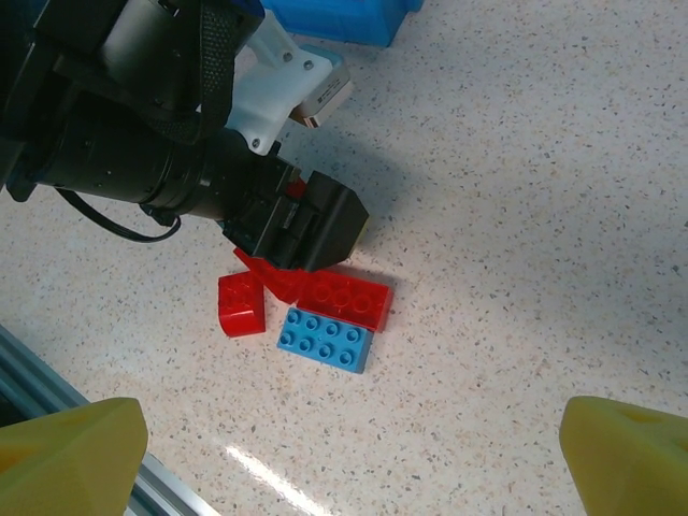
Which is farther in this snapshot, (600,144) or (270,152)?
(600,144)

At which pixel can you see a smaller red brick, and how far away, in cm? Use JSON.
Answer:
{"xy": [241, 305], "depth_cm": 33.0}

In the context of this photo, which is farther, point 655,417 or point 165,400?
point 165,400

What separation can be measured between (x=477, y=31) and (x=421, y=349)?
0.275 m

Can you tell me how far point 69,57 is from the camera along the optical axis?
0.148 metres

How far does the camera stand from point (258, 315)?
33.2 cm

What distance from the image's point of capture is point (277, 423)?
31.2cm

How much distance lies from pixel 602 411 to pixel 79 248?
484 millimetres

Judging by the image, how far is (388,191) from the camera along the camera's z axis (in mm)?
341

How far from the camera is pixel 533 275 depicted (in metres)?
0.286

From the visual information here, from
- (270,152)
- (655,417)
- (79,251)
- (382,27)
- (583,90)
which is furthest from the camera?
(79,251)

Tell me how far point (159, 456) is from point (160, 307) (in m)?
0.124

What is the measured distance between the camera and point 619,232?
0.277 m

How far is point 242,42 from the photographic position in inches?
6.69

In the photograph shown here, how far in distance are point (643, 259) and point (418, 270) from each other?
0.475 ft

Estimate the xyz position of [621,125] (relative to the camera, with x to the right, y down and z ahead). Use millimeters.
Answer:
(198, -98, 298)

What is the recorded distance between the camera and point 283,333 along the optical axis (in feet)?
1.003

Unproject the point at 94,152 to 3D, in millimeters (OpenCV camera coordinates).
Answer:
(-107, -47, 177)

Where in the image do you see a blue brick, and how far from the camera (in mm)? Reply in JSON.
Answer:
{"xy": [326, 339], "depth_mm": 300}
